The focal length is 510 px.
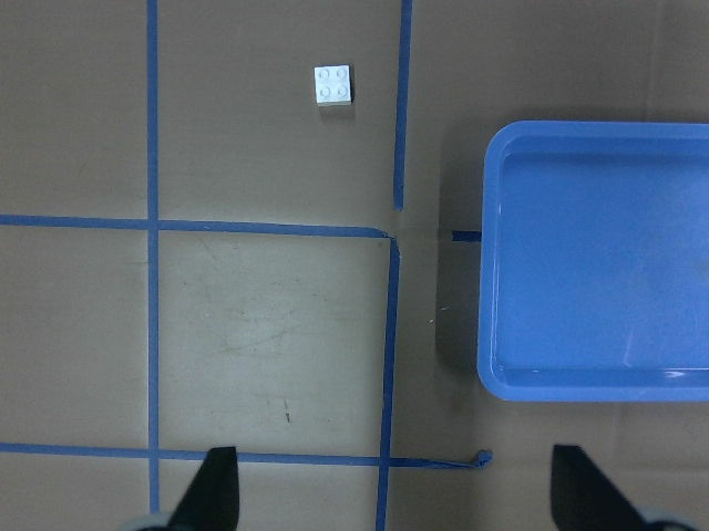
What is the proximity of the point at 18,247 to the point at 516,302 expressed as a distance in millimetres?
501

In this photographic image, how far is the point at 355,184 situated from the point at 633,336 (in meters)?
0.323

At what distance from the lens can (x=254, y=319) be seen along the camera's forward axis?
52.0cm

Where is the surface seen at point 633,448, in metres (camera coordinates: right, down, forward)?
(0.290, 0.191, 0.540)

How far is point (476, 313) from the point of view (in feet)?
1.708

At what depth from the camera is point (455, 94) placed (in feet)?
1.628

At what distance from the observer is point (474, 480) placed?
0.542 meters

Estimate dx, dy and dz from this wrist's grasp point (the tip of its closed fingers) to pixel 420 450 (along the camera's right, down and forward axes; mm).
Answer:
(54, 135, 378)

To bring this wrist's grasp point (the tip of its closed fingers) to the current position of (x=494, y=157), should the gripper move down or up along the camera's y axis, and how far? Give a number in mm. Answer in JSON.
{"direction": "up", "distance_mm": 159}

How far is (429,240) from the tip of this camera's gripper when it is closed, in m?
0.367

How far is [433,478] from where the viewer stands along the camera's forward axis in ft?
1.777

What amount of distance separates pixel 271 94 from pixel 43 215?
0.836 feet

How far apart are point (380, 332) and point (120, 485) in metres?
0.318

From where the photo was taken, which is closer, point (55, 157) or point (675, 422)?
point (55, 157)

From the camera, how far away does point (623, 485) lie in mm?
545

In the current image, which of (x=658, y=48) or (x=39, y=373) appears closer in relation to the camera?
(x=658, y=48)

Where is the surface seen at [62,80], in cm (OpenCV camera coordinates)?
(-28.2, -18.0, 49.1)

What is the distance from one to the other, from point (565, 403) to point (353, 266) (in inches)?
10.34

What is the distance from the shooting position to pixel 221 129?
49.8 cm

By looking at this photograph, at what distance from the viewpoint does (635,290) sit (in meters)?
0.518

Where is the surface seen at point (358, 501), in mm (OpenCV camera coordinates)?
(1, 248, 544)

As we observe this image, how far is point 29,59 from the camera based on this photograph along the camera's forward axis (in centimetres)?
48.8

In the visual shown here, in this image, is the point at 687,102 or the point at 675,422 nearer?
the point at 687,102

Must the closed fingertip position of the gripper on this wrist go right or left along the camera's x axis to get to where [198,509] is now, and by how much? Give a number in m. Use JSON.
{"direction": "left", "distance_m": 0.047}

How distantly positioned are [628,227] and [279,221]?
1.137ft
